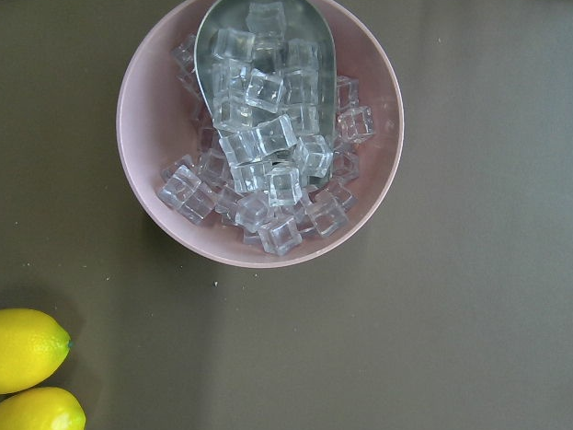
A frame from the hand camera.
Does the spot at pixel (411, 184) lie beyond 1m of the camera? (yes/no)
No
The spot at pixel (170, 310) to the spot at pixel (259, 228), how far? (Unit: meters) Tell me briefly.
Around 0.137m, point to point.
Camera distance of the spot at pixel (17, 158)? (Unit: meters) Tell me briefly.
Looks like 0.387m.
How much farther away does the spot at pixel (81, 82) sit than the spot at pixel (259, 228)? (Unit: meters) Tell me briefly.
The spot at pixel (81, 82) sits 0.067m further back.
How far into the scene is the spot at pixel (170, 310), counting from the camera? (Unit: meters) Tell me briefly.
Somewhere near 0.392m.
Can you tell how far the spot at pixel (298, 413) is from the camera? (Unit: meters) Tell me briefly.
That's 0.396m.
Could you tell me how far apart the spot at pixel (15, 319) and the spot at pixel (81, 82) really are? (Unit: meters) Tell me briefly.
0.214m
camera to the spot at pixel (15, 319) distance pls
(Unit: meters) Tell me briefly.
Roughly 0.353m from the viewpoint.
